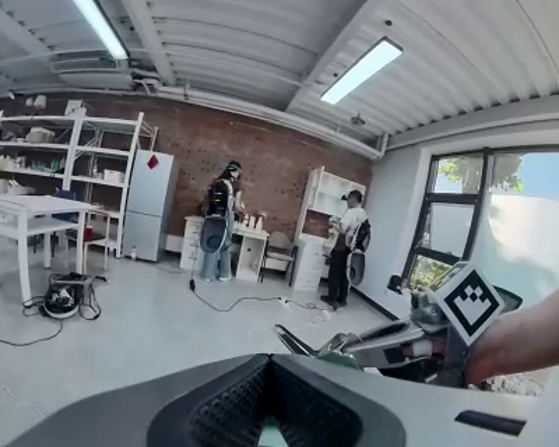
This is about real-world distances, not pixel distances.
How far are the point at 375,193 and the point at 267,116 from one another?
7.599ft

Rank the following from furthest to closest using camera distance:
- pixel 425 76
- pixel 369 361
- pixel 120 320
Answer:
pixel 425 76 > pixel 120 320 > pixel 369 361

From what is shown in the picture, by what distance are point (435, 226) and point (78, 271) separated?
4.53 meters

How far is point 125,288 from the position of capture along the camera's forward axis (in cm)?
177.6

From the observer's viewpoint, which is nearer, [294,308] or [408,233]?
[294,308]

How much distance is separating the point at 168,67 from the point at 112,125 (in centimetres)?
114.5

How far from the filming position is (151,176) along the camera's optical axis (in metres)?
2.54

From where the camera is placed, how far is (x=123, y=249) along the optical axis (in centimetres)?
251.9

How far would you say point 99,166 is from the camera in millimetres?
2774

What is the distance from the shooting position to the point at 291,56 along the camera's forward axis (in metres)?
2.18

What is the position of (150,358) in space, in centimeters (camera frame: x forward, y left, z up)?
(105.5, 83.7, -85.0)

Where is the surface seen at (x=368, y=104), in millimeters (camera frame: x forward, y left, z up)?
(2747, -1256, 1728)

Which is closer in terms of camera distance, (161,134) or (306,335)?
(306,335)

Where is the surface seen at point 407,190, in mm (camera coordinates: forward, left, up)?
(3035, -1987, 549)

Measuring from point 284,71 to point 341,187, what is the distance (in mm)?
2030

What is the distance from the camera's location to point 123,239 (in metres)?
2.51

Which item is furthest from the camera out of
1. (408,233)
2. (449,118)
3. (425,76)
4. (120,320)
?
(408,233)

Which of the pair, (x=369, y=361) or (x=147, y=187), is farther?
(x=147, y=187)

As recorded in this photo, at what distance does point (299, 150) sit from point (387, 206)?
177.6 centimetres

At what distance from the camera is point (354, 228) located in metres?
2.84

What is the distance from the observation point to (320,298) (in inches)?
114.54

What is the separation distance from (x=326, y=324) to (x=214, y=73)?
3.74 m

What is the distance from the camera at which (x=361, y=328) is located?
2.21m
